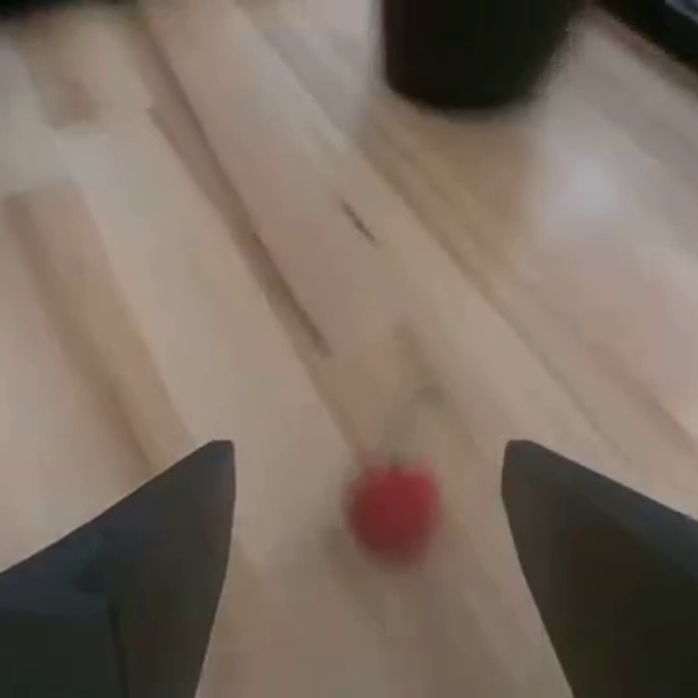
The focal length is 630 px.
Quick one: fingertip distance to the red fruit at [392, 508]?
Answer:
6.5 centimetres.
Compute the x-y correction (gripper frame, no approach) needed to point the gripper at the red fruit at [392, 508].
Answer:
Right by 0.9 centimetres and down by 4.3 centimetres.
